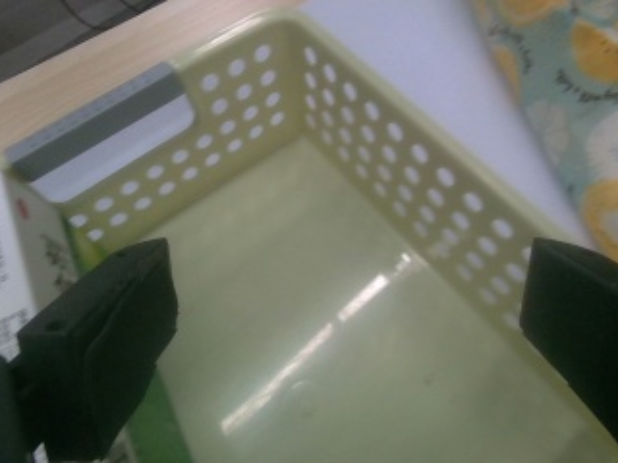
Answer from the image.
point (505, 130)-point (221, 51) closer to camera: point (221, 51)
point (549, 190) → point (365, 294) length (cm): 12.7
estimated depth of point (244, 328) (cm): 22.0
camera depth of point (549, 190) (cm): 24.6
viewer distance to point (505, 386) (cm): 19.9
depth reading for point (365, 294) (cm): 22.3
